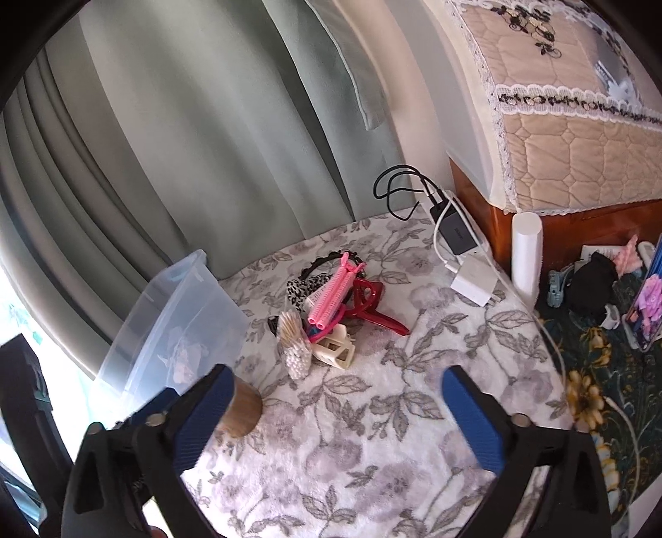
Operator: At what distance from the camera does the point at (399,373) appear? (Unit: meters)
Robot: It's 0.271m away.
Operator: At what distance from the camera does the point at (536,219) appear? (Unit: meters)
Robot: It's 0.222m away.
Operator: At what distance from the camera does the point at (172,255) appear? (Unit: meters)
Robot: It's 0.555m away.
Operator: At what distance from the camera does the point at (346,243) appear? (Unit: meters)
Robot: It's 0.495m away.
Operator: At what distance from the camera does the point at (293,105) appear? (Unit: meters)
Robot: It's 0.321m away.
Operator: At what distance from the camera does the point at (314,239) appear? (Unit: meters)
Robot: It's 0.532m away.
